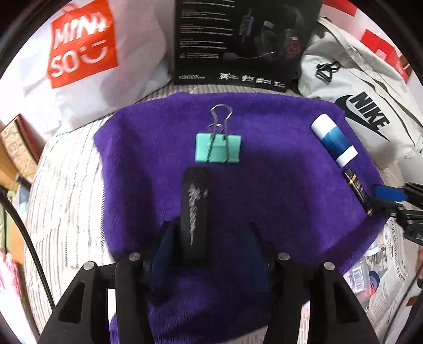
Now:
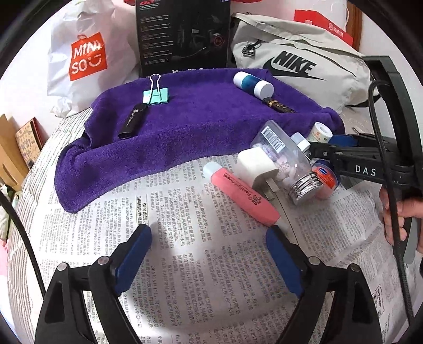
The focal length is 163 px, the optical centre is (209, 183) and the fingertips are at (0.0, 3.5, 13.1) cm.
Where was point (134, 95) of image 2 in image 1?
[172, 128]
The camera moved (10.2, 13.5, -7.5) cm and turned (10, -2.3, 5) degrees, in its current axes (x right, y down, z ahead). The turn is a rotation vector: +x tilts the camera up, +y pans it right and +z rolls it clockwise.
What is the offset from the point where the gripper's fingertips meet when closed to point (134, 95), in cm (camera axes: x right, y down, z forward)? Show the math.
Match in image 1: (172, 128)
Lens distortion: too large to triangulate
Depth ~ 24.0 cm
Right of the camera ~ -13.5 cm
Down from the camera ~ -16.0 cm
From the fingertips = (right, down, depth) - fingertips = (-13.5, -16.0, 24.0) - (0.0, 3.5, 13.1) = (-13.5, -19.5, 10.9) cm
Would closing now pinch that exact spot? no
